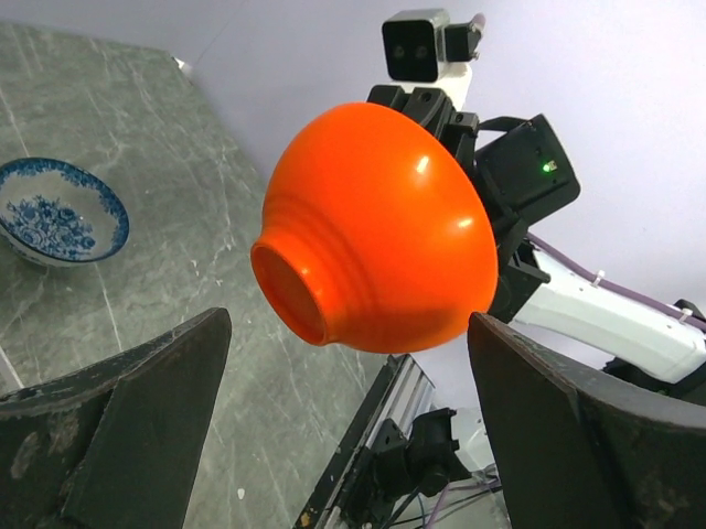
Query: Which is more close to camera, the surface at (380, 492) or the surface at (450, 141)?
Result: The surface at (450, 141)
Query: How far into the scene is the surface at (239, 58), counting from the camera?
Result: ~805 millimeters
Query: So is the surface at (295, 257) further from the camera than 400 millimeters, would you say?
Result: No
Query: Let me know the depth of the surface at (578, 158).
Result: ~659 millimeters
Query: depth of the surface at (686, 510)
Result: ~54 millimeters
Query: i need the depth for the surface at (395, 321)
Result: ~165 millimeters
